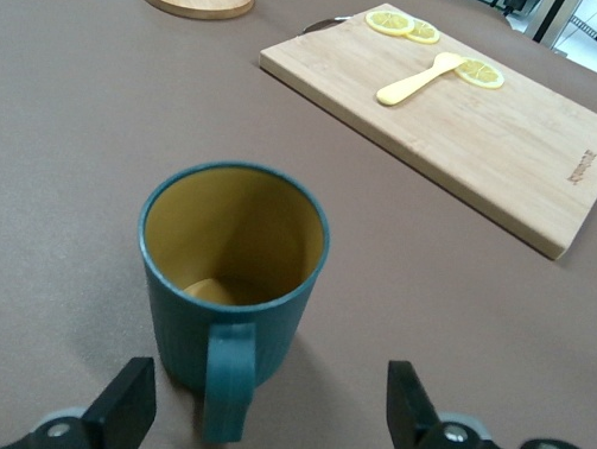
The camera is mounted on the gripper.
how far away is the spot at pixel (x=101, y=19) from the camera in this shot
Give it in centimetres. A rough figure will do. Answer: About 47 centimetres
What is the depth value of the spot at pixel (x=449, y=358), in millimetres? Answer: About 285 millimetres
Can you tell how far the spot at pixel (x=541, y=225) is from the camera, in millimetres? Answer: About 358 millimetres
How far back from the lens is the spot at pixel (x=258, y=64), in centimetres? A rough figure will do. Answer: About 47 centimetres
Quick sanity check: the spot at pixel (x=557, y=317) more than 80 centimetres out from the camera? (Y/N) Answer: N
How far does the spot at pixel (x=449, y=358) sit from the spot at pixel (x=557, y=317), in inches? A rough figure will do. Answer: About 4 inches
